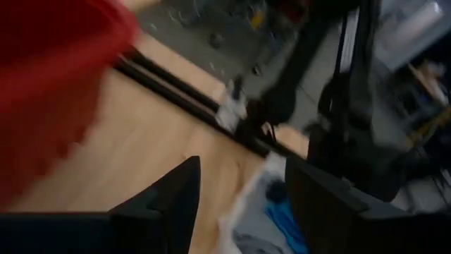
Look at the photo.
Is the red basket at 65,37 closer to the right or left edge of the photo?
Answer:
left
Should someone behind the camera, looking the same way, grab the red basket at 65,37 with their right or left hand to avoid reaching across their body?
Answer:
left
